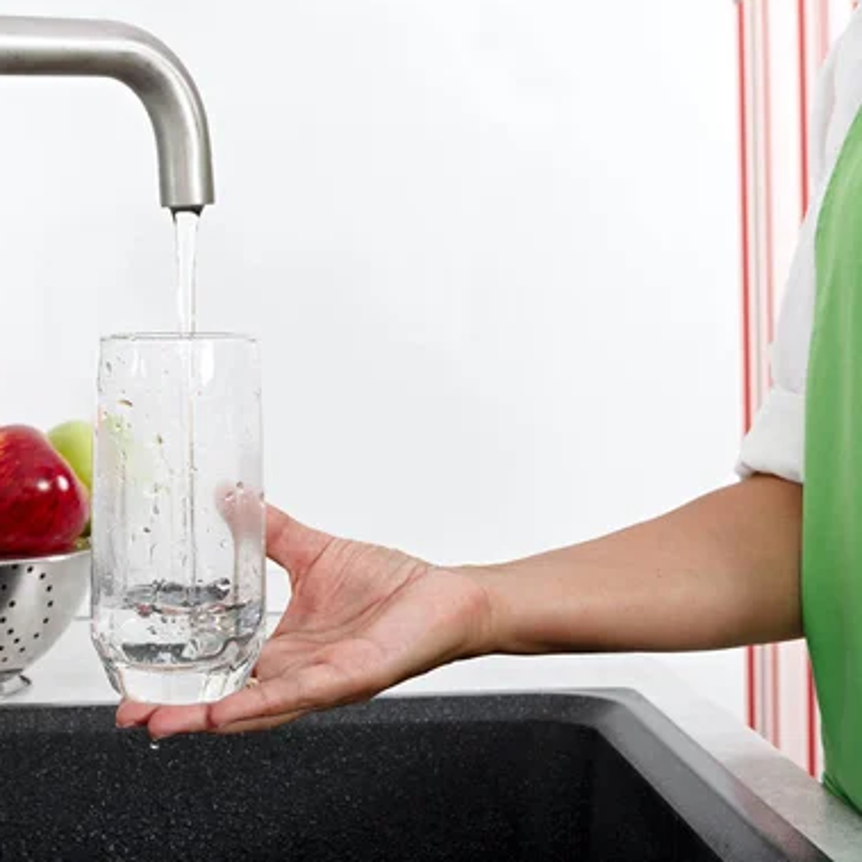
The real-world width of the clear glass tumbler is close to 0.07 m.
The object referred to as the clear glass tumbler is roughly 0.15 m long.
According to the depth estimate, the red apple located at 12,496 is 1.39 m from the camera.
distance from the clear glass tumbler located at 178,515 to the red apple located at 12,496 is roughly 0.33 m
